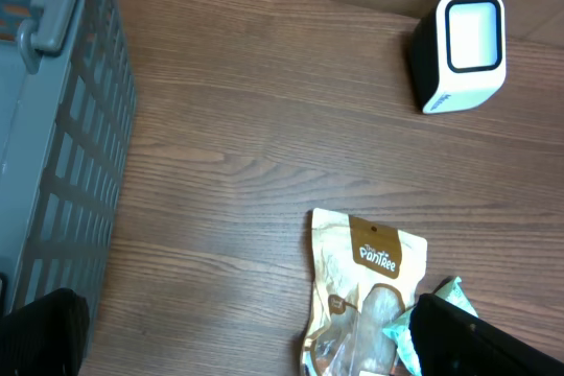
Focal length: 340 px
How far must the fingertips go to be at the grey basket at pixel (37, 186) (cm)? 11.4
